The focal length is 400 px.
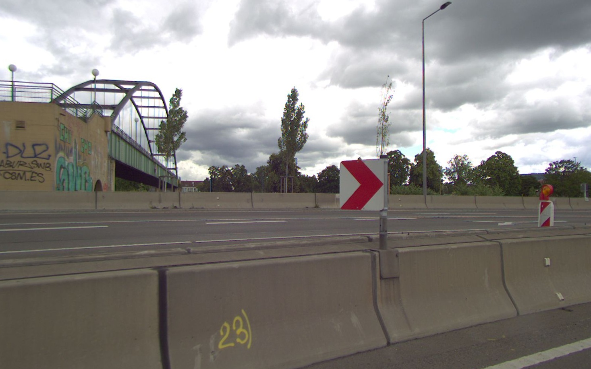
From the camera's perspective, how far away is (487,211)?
19.9 m

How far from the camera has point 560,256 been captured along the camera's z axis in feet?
18.2

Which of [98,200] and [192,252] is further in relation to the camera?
[98,200]

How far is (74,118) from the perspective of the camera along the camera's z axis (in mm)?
19863

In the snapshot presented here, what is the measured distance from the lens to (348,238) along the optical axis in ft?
31.9

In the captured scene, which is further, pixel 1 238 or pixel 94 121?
pixel 94 121

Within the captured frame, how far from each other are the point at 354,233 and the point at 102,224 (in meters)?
7.18

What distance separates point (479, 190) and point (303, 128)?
507 inches

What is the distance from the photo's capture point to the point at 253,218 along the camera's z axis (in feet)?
46.1

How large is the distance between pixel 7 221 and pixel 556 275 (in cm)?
1298

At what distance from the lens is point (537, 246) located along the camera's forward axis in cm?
533

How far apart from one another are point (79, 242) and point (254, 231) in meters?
4.23

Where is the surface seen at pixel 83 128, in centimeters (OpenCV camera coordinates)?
(-1185, -300, 2145)

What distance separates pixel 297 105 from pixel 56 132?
1259 cm

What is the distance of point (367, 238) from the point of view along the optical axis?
9.85 meters

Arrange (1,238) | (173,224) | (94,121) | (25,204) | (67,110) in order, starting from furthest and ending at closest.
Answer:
(94,121)
(67,110)
(25,204)
(173,224)
(1,238)

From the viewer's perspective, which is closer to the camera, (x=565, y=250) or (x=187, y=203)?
(x=565, y=250)

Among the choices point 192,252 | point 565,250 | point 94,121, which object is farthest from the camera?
point 94,121

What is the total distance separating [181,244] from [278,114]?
51.6 feet

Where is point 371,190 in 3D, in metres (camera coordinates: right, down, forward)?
(0.75, 0.06, 4.03)

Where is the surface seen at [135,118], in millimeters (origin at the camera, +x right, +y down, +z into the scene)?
(-16869, -6693, 40749)

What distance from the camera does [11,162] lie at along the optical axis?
16.4 m

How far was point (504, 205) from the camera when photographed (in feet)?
81.6
